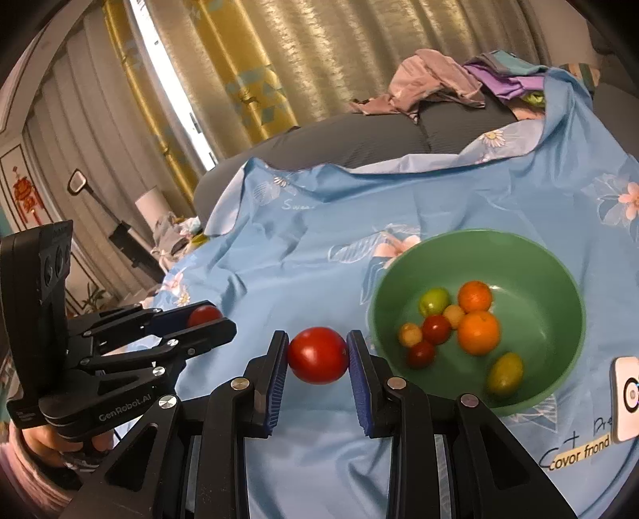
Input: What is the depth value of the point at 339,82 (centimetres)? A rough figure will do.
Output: 79cm
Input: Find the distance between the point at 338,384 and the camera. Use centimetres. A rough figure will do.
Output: 24cm
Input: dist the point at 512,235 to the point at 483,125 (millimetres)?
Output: 430mm
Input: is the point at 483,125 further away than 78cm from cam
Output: no
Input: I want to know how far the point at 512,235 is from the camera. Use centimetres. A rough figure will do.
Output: 20cm
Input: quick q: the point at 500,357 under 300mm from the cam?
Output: yes
